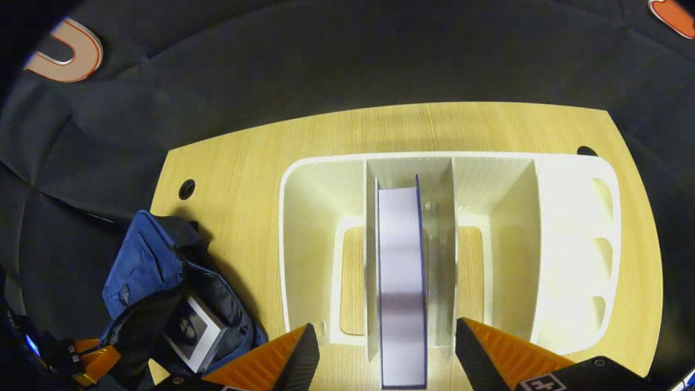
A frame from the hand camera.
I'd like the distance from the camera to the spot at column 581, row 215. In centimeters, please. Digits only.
17.9
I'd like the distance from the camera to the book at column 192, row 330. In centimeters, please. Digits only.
35.8
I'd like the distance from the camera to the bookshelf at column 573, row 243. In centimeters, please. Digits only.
17.8
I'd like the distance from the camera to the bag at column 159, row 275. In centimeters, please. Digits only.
36.2
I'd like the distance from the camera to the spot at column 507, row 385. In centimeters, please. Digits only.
6.0
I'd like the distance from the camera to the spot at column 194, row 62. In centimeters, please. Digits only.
29.5
